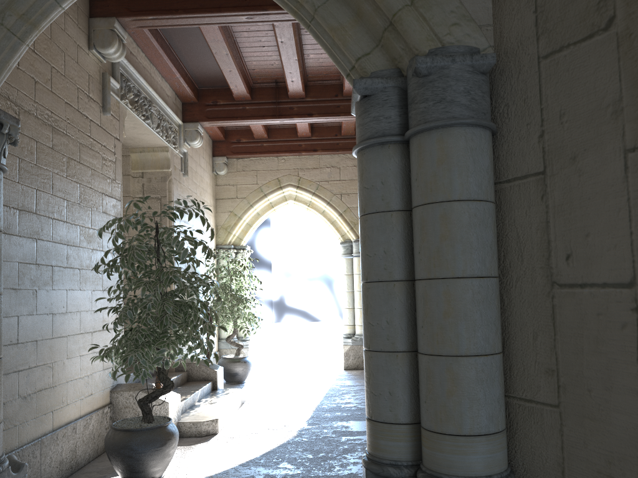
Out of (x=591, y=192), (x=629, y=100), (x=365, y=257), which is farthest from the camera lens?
(x=365, y=257)

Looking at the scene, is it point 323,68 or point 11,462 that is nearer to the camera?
point 11,462

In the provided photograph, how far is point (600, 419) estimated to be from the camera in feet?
4.79

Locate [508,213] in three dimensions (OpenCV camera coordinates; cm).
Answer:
(60, -16, 175)

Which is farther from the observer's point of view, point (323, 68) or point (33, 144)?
point (323, 68)

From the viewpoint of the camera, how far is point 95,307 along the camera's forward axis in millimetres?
3686

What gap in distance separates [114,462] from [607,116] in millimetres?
2845

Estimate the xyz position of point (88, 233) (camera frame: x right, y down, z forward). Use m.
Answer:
(-1.51, -0.20, 3.63)

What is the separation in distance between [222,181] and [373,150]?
5.99m

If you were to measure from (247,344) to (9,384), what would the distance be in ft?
16.1

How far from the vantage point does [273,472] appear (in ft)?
10.5

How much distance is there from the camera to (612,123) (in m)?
1.43

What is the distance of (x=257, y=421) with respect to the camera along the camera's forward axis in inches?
178

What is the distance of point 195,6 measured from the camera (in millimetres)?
3734

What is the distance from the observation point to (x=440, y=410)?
1654 mm

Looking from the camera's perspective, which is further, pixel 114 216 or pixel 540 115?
pixel 114 216

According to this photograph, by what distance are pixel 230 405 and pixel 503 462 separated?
330 centimetres

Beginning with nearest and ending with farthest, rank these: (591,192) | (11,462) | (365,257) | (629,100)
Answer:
1. (629,100)
2. (591,192)
3. (365,257)
4. (11,462)

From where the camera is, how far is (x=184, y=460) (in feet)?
11.4

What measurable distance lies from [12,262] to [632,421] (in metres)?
2.73

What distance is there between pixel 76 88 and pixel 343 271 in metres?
4.72

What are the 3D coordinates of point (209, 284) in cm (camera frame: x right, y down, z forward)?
(-65, 12, 328)

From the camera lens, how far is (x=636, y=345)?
1.37 m
